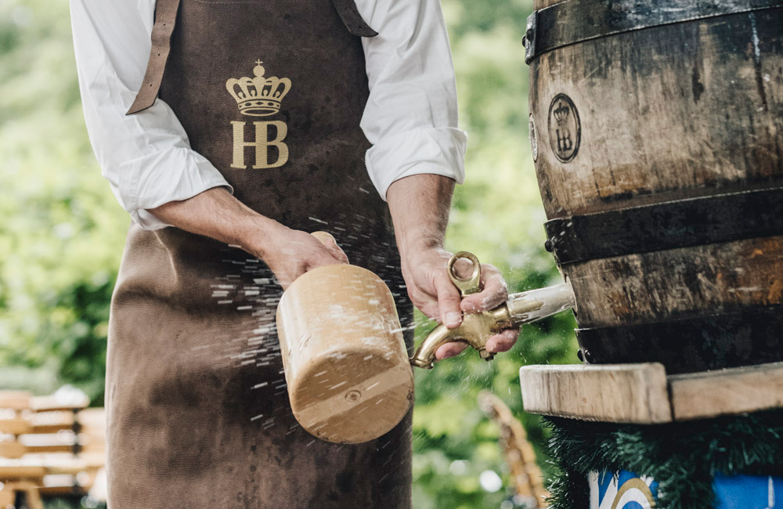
As far as I can tell, the brass tap is 1.78 meters from the camera.
